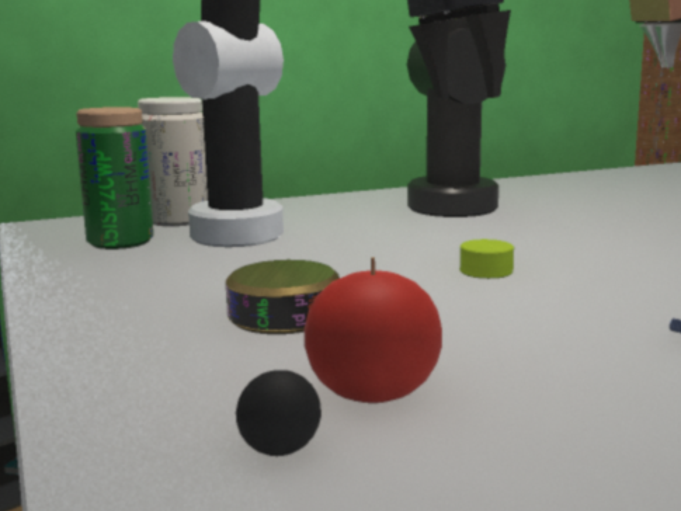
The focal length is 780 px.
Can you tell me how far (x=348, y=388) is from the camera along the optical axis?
0.431 m

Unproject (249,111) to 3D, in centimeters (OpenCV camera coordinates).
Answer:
(-9.2, -14.7, 80.5)

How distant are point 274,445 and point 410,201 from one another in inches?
24.26

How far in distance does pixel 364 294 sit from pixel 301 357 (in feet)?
0.377

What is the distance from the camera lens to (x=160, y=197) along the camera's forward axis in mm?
900

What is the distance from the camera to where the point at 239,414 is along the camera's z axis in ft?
1.284

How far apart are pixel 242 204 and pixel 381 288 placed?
1.364 feet

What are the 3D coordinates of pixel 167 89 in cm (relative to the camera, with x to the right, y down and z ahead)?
(-23.7, -23.0, 110.1)

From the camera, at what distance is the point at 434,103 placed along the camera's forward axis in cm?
93.4

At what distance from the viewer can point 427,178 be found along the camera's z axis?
0.974m

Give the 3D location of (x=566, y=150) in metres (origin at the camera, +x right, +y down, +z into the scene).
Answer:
(0.415, -0.192, 1.399)

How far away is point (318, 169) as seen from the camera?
1.216 meters

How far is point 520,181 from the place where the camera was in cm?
117.5

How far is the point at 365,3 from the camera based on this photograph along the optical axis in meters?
1.182

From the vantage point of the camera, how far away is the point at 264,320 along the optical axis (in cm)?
56.3

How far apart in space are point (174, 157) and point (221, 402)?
1.571 feet
